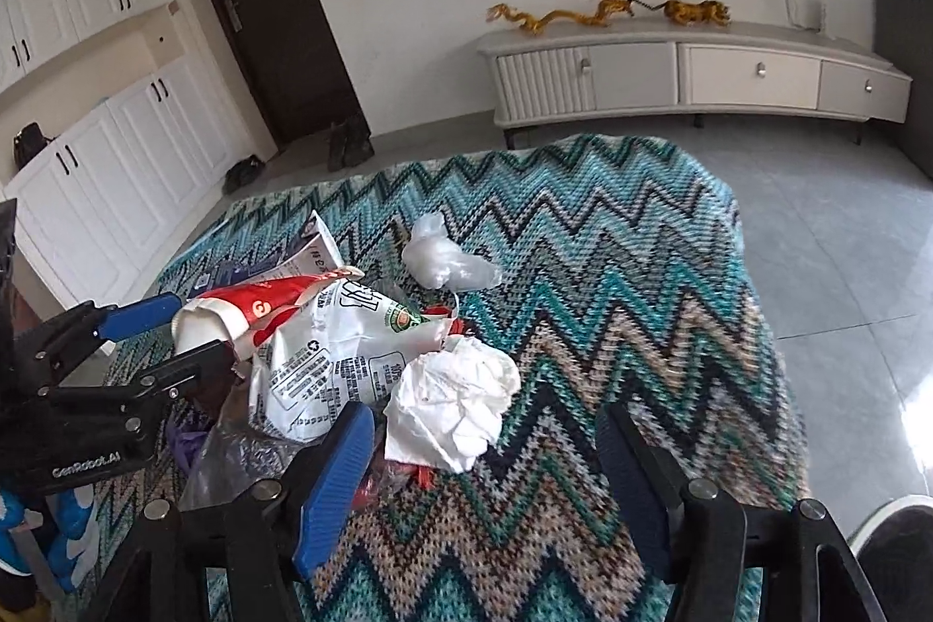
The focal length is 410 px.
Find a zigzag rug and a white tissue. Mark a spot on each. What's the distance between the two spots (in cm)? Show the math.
Zigzag rug: pixel (504, 582), depth ≈ 14.1 cm
White tissue: pixel (449, 403), depth ≈ 16.8 cm
Difference across the image ≈ 7.7 cm
Depth difference = 16.8 - 14.1 = 2.7 cm
Total distance = √(difference across the image² + depth difference²) = √(7.7² + 2.7²) = 8.2 cm
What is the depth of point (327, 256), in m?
0.278
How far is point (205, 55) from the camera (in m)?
1.676
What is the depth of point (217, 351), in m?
0.162
